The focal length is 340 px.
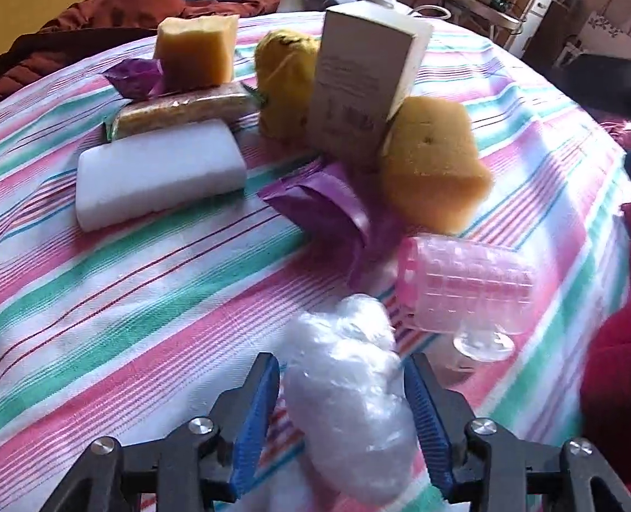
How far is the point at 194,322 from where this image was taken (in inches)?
5.55

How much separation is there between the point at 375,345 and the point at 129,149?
0.173m

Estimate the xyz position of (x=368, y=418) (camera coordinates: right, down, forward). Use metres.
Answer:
(0.016, 0.049, 0.094)

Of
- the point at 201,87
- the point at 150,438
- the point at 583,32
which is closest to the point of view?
the point at 150,438

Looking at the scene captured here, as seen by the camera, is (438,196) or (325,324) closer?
(325,324)

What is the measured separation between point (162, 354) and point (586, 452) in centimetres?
15.2

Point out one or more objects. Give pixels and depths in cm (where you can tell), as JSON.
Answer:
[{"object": "white block", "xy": [155, 172], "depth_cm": 16.7}, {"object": "yellow sponge", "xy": [432, 161], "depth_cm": 15.9}, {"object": "beige box", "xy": [365, 78], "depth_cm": 16.8}, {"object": "pink hair roller", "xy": [465, 288], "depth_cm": 13.6}, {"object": "snack bar", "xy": [182, 111], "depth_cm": 19.2}, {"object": "striped tablecloth", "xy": [44, 305]}]

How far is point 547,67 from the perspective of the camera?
177.9 centimetres

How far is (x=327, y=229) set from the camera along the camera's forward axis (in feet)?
0.518

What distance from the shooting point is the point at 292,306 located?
15.2 centimetres

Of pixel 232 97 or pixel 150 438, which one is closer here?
pixel 150 438

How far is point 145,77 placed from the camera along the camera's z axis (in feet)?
0.641

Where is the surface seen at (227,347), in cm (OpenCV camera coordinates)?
(-3.8, 3.8, 13.7)

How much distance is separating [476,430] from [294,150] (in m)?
0.195

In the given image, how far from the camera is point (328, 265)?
16.8 centimetres

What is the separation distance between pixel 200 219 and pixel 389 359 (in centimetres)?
12.1

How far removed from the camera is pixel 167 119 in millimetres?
190

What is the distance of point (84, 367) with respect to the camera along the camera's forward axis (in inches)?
4.66
